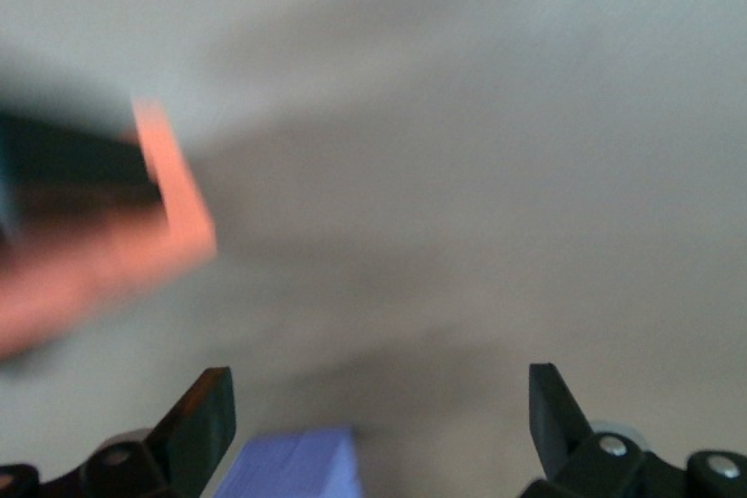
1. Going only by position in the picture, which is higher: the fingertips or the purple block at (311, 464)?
The fingertips are higher in the picture.
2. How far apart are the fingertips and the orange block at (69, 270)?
121 mm, roughly.
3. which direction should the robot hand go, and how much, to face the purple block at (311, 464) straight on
Approximately 42 mm left and 91 mm down.
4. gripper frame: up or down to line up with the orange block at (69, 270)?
You'd move up.
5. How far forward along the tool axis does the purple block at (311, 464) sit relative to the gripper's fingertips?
Approx. 81 mm.
